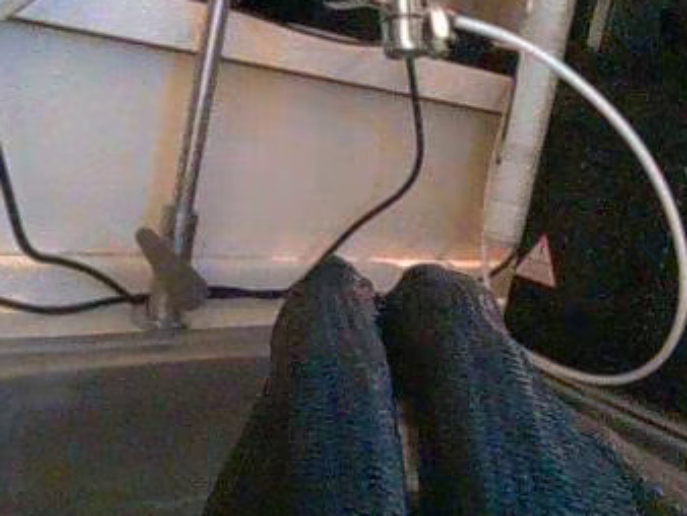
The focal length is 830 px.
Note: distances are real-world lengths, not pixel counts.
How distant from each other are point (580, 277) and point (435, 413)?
2.129ft

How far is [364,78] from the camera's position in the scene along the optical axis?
2.300 feet

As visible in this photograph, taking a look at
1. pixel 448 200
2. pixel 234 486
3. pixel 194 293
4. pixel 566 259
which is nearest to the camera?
pixel 234 486

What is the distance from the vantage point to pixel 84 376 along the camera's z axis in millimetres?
526

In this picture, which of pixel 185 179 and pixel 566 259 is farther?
pixel 566 259

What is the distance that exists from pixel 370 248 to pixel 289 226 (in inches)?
4.40

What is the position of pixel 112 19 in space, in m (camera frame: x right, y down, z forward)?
(-0.157, -0.162, 0.551)

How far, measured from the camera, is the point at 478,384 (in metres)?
0.072

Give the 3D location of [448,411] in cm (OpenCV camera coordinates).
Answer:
(0.9, 1.3, 7.1)

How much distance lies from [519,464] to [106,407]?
0.514 m

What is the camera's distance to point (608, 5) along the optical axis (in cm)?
67.2

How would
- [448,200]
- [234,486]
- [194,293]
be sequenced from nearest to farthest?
[234,486] < [194,293] < [448,200]

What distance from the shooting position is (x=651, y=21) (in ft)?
2.111

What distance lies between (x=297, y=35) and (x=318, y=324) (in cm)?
58.6

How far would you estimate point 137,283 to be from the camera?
61.7 cm

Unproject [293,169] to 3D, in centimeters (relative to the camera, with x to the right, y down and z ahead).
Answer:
(-4.4, -7.6, 71.4)

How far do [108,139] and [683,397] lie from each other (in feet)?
1.551

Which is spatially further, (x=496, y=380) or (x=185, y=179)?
(x=185, y=179)

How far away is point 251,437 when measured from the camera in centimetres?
6.9

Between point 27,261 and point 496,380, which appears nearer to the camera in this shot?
point 496,380

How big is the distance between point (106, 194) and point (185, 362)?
0.142m

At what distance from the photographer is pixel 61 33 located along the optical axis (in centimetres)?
54.6

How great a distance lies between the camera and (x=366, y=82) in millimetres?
701
